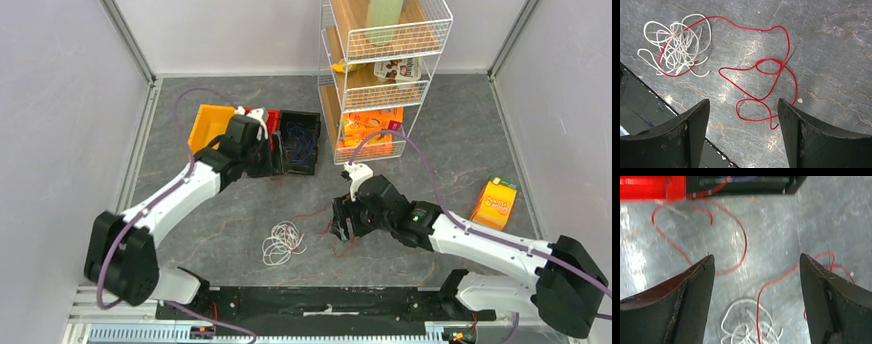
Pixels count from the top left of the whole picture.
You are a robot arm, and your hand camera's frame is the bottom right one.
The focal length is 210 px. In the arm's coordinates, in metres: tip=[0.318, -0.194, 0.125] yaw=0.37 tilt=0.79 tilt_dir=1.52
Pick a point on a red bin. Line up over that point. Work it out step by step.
Red bin: pixel (625, 189)
Spot straight below the gripper: (720, 235)
Error right in the image ≈ -0.086 m
Error up in the image ≈ 0.050 m
Image right, in the arm's axes = (cos(yaw), sin(yaw)) = (cos(0.37), sin(0.37)) = (0.932, 0.362)
Image up, in the arm's axes = (-sin(yaw), cos(yaw)) = (-0.362, 0.932)
Move = error right * image right + error up * image up = -0.086 * (0.932, 0.362) + 0.050 * (-0.362, 0.932) = (-0.098, 0.015) m
New position = tip + move = (0.318, -0.194) + (-0.098, 0.015) = (0.220, -0.179) m
Distance to move = sqrt((-0.098)^2 + 0.015^2) = 0.099 m
Already lined up (within 0.02 m)? 0.099 >= 0.02, so no
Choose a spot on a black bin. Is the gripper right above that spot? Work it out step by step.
Black bin: pixel (762, 184)
Spot straight below the gripper: (720, 235)
Error right in the image ≈ 0.035 m
Error up in the image ≈ 0.056 m
Image right, in the arm's axes = (cos(yaw), sin(yaw)) = (cos(0.37), sin(0.37)) = (0.932, 0.362)
Image up, in the arm's axes = (-sin(yaw), cos(yaw)) = (-0.362, 0.932)
Move = error right * image right + error up * image up = 0.035 * (0.932, 0.362) + 0.056 * (-0.362, 0.932) = (0.012, 0.065) m
New position = tip + move = (0.318, -0.194) + (0.012, 0.065) = (0.330, -0.129) m
Distance to move = sqrt(0.012^2 + 0.065^2) = 0.066 m
Lined up (within 0.02 m)? 0.066 >= 0.02, so no
